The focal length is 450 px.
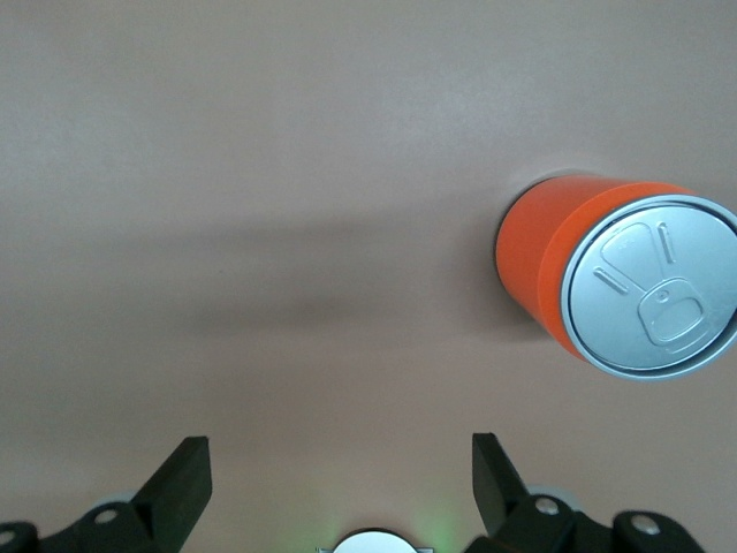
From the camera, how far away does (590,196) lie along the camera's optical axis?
1.319 ft

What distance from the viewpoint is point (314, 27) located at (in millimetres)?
516

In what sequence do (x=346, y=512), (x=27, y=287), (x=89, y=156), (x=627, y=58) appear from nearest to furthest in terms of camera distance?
(x=627, y=58), (x=89, y=156), (x=27, y=287), (x=346, y=512)

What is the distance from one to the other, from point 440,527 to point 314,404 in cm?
28.4

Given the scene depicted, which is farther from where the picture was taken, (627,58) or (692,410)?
(692,410)

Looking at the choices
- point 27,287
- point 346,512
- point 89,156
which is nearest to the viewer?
point 89,156

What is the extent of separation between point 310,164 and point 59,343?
0.44 meters

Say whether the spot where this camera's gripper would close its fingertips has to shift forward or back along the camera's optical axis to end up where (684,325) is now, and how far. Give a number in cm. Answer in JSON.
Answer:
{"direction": "forward", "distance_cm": 21.9}

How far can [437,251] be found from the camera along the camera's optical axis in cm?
58.1

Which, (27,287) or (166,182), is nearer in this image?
(166,182)

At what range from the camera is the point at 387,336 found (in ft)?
2.01

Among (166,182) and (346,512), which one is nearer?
(166,182)

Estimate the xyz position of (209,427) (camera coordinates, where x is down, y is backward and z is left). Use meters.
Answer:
(0.222, -0.657, 0.241)

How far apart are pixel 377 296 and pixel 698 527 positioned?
610mm

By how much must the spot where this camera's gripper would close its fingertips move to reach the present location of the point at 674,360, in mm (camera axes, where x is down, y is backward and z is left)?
(13, -231, -282)

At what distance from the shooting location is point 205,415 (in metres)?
0.65

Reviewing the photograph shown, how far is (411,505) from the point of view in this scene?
682mm

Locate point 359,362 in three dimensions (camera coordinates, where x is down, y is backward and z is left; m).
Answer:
(0.117, -0.623, 0.016)

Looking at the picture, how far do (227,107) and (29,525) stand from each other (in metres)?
0.52

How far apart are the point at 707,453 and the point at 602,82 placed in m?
0.55

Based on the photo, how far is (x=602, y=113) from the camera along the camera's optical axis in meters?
0.53

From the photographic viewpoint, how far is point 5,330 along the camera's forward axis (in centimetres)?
62.6

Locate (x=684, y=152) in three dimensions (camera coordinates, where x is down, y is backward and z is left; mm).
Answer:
(-153, -539, -382)

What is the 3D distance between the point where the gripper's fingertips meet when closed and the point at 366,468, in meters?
0.55

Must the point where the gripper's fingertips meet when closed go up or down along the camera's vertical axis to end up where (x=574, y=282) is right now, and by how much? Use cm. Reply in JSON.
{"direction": "up", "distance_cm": 5.6}

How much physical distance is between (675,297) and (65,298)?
0.72m

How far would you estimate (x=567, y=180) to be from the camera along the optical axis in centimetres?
50.1
